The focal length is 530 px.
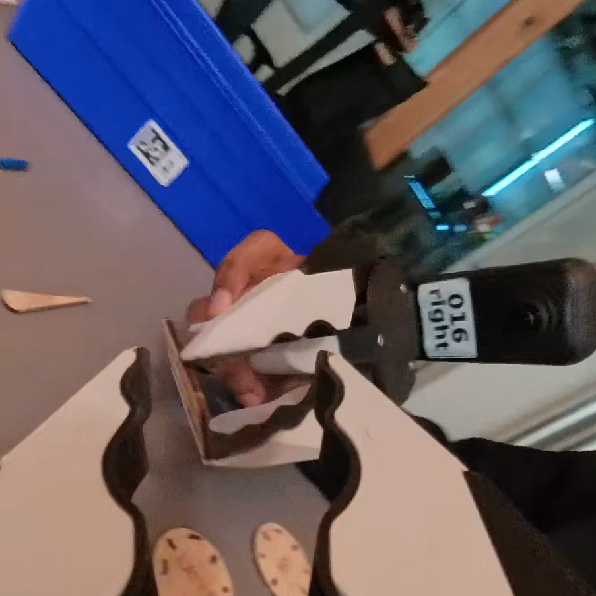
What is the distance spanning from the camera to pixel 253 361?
0.267m

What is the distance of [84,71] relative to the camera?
0.432 m

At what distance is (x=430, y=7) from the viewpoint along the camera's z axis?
18.514ft

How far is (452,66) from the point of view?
2743 mm

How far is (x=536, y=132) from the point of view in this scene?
5.519 meters

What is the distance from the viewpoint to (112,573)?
65mm
